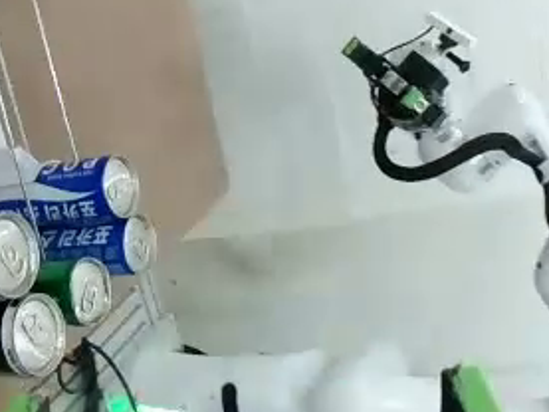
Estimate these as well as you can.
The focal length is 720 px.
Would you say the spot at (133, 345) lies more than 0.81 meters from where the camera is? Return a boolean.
True

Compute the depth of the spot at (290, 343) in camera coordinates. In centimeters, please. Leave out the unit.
229.1

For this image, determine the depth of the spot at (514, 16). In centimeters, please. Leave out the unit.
176.8

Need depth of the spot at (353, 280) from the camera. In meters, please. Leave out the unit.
2.139

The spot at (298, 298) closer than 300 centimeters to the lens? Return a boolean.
True

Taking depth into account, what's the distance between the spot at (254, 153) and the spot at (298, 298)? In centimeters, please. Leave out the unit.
47.4

